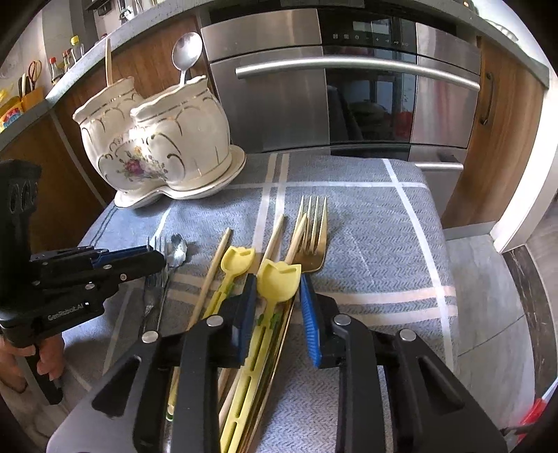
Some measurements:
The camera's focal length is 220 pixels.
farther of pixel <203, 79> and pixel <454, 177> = pixel <454, 177>
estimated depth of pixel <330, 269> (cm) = 14
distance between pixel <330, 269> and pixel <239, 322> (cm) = 8
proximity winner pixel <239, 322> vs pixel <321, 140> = pixel <239, 322>
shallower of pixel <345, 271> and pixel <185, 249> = pixel <345, 271>
